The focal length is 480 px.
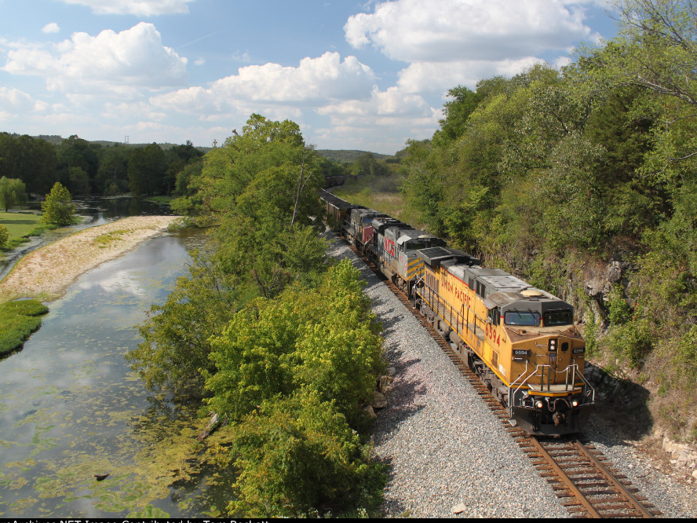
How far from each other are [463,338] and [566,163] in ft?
30.4

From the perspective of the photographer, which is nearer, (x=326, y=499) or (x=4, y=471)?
(x=326, y=499)

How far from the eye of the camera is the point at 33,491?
1566 centimetres

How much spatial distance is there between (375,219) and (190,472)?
74.3 ft

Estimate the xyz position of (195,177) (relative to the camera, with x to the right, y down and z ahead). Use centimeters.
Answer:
(-1595, -876, 5056)

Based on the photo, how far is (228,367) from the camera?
54.5ft

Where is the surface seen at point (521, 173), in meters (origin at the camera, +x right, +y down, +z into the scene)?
(10.43, -5.27, 28.54)

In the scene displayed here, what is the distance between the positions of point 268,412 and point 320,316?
18.2 ft

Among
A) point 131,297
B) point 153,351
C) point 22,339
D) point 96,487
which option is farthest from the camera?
point 131,297

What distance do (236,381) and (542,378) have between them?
32.0 feet

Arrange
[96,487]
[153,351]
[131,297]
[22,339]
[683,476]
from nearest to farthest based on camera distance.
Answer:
1. [683,476]
2. [96,487]
3. [153,351]
4. [22,339]
5. [131,297]

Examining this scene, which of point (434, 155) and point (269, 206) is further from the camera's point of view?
point (434, 155)

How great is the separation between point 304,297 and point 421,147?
124 ft

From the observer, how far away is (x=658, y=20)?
1691cm

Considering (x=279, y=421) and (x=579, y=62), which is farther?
(x=579, y=62)

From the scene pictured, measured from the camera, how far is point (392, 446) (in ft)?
46.5

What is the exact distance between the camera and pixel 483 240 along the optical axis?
1178 inches

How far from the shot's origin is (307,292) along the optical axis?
23610 mm

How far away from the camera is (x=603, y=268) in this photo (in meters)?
19.0

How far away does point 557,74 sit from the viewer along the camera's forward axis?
36.4 metres

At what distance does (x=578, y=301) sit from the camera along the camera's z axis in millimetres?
20243

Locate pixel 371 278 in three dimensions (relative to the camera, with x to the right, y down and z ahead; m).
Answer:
(1.58, 1.13, 32.26)

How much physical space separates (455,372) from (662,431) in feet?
20.9
